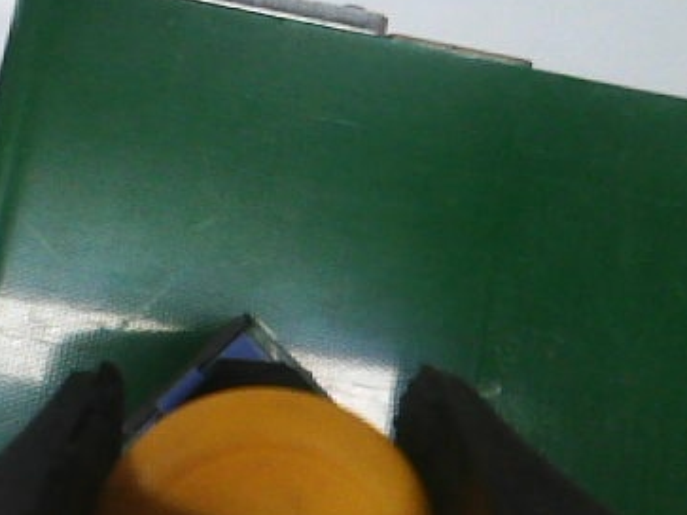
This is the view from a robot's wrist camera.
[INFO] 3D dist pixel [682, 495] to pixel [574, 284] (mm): 47
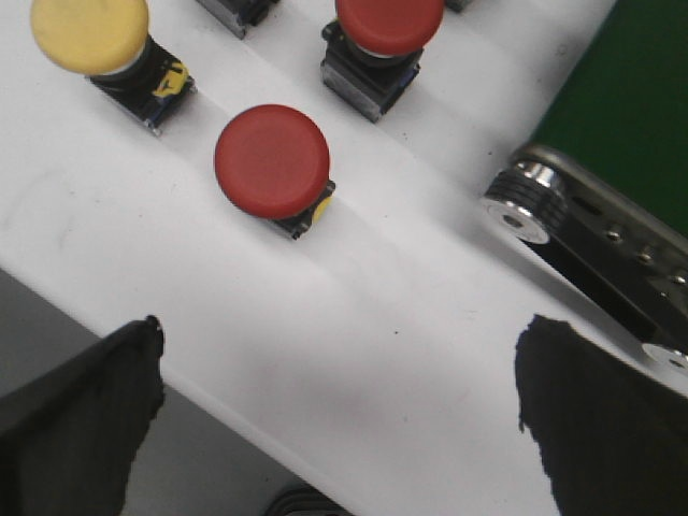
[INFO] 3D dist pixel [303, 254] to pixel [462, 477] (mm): 123
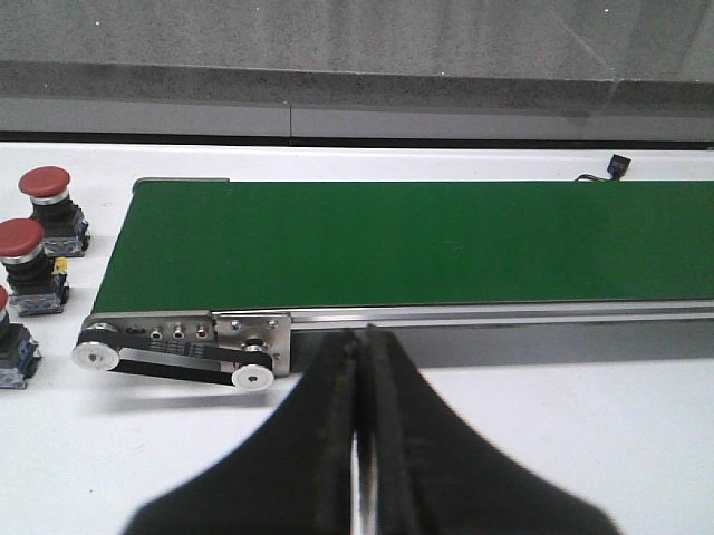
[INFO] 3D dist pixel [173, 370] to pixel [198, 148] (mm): 337
